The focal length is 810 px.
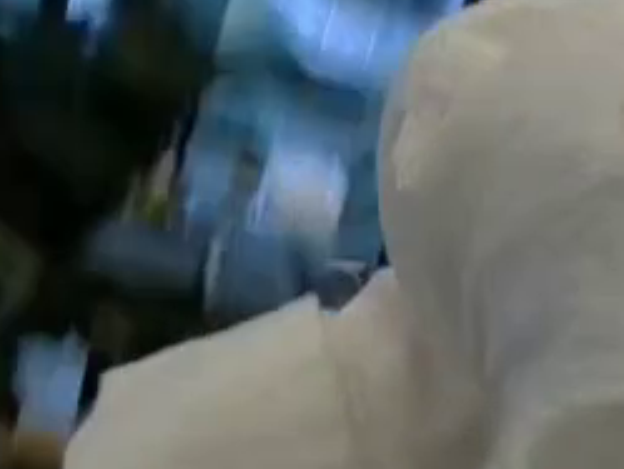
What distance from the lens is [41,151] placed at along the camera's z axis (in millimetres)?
475

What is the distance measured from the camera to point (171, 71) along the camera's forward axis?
50.7 centimetres

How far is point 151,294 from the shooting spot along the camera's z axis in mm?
484

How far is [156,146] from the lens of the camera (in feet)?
1.668

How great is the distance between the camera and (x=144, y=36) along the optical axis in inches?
19.85

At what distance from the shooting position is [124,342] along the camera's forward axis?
0.487 metres

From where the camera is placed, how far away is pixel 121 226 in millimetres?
488
